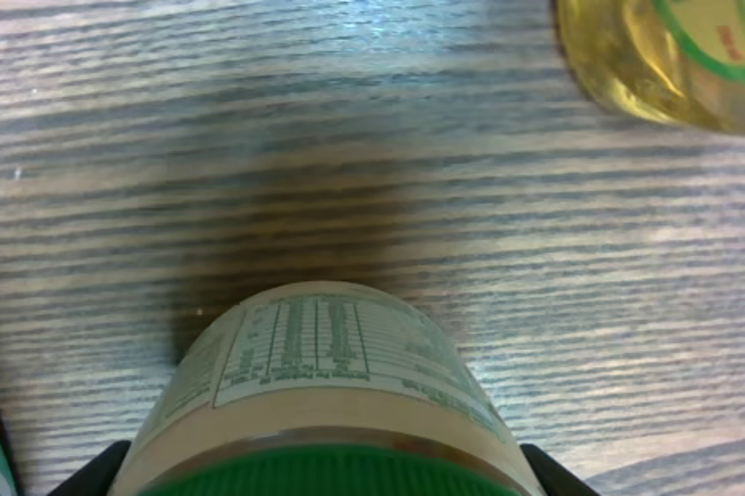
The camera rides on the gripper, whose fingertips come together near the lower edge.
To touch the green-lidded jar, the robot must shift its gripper 0.1 cm left, 3.0 cm up and 2.8 cm back.
